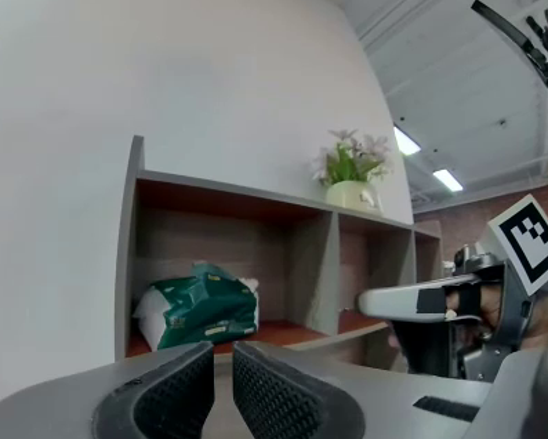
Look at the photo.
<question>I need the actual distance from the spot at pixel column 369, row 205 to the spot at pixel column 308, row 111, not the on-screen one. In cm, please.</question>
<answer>33.5 cm</answer>
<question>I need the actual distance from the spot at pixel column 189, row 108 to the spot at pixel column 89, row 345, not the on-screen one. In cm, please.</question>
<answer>49.4 cm</answer>
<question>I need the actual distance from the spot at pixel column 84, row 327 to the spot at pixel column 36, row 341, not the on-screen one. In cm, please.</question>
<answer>9.5 cm</answer>
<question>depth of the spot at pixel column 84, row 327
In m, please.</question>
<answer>0.208 m</answer>
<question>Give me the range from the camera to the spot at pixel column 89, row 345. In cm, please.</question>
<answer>20.4 cm</answer>
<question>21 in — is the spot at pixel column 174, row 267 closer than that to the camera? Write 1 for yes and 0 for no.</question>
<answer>1</answer>
